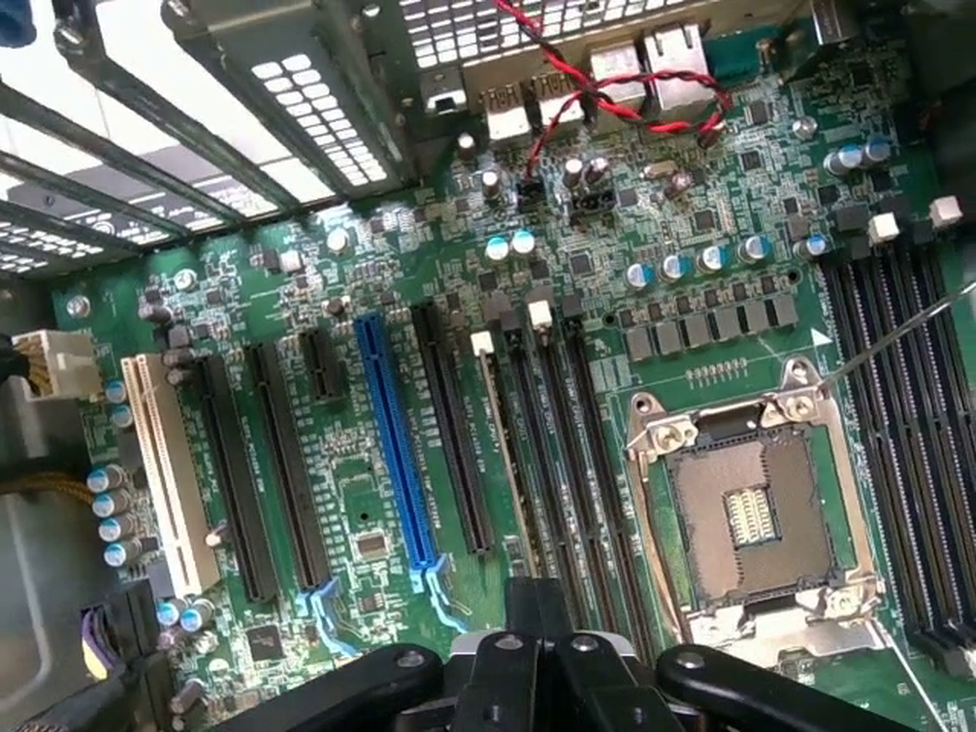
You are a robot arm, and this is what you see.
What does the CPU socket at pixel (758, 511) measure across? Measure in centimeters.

7.9cm

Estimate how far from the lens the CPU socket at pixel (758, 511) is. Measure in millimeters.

Somewhere near 213mm.

